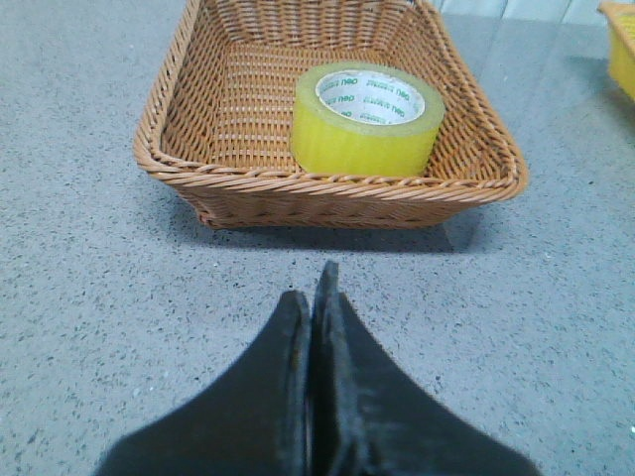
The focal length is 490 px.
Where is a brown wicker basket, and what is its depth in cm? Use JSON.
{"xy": [212, 138], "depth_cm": 38.9}
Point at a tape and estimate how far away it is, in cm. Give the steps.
Position in the image: (378, 133)
Edges: (294, 115), (440, 122)
Size in pixels = sqrt((440 - 294)^2 + (122 - 115)^2) = 146 px
Physical size ≈ 10.3 cm
Distance = focal length * physical size / size in pixels = 490 * 10.3 / 146 = 34.6 cm
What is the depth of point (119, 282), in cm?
28.8
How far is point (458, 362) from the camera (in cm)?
27.1
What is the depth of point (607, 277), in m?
0.334
